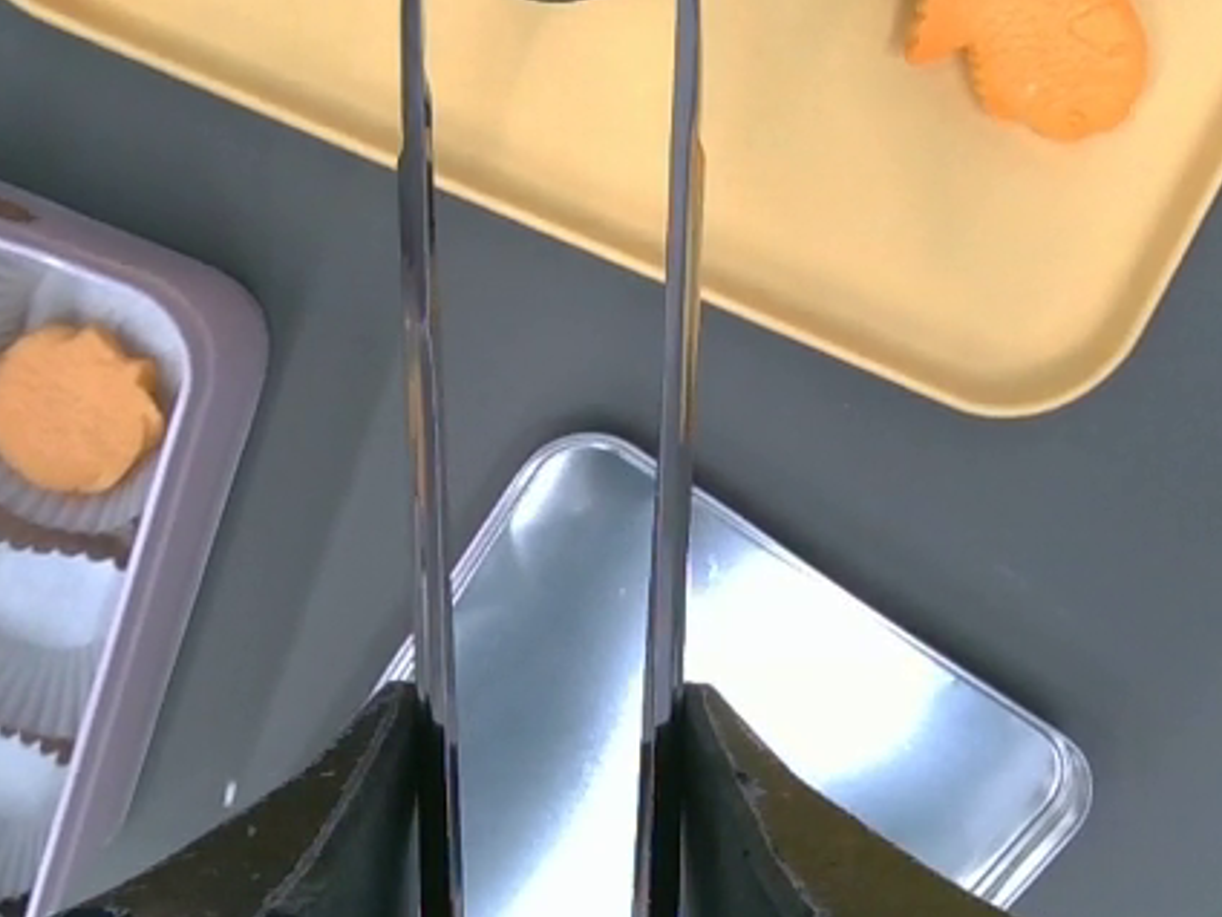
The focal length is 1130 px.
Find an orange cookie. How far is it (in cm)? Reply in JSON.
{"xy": [73, 419], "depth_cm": 27.8}
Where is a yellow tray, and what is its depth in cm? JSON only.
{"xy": [975, 260], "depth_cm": 28.5}
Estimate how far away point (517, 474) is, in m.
0.305
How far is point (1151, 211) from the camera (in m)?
0.280
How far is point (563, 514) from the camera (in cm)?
30.7
